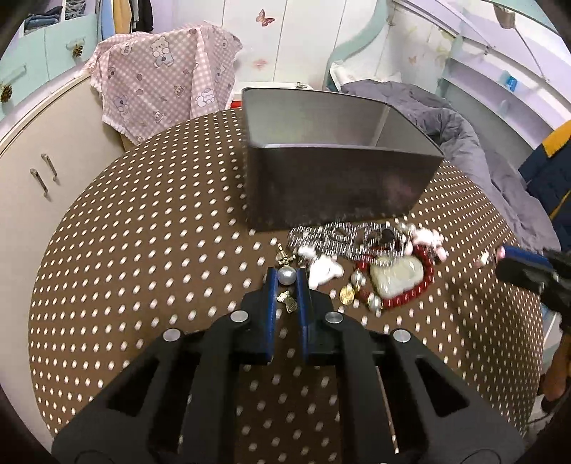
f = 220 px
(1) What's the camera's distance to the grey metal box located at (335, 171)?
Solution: That's 12.0 cm.
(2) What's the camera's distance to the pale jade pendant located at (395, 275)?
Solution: That's 13.2 cm.
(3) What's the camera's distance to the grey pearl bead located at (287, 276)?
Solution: That's 12.8 cm.
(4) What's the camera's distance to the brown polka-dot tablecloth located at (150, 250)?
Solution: That's 12.9 cm.
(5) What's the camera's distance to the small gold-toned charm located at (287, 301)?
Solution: That's 12.2 cm.
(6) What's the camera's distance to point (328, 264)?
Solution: That's 13.4 cm.
